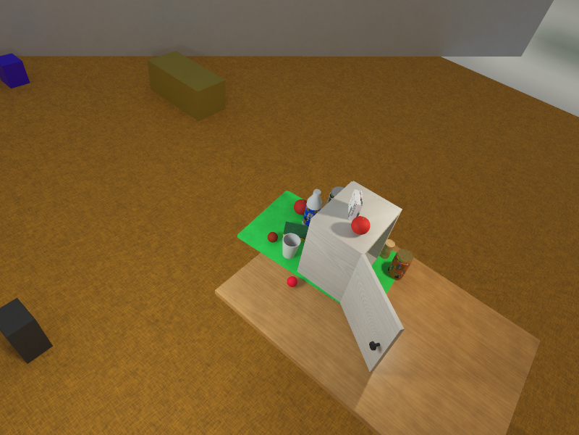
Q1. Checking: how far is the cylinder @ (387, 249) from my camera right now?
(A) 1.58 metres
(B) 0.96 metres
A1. (A) 1.58 metres

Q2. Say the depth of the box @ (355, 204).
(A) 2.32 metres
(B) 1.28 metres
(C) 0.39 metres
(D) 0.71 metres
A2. (B) 1.28 metres

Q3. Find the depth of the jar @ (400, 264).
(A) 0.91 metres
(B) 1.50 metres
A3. (B) 1.50 metres

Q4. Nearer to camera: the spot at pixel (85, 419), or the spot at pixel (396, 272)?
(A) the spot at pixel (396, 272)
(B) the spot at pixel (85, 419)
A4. (A) the spot at pixel (396, 272)

